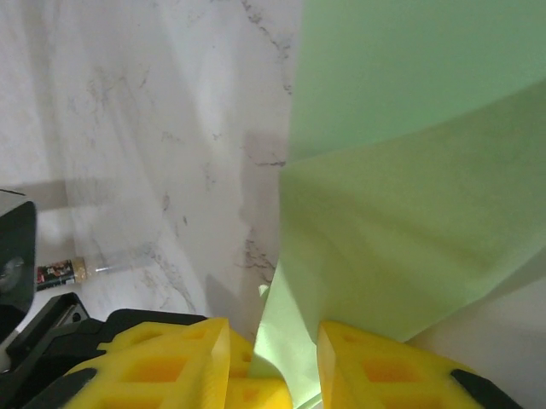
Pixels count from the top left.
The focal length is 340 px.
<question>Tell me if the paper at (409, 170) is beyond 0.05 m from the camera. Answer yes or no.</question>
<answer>yes</answer>
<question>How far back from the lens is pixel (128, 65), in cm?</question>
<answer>21.1 cm</answer>
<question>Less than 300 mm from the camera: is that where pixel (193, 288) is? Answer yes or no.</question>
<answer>yes</answer>
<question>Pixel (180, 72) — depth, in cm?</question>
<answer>15.4 cm</answer>
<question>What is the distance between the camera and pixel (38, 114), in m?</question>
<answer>0.586 m</answer>
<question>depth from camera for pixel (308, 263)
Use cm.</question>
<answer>9.6 cm</answer>
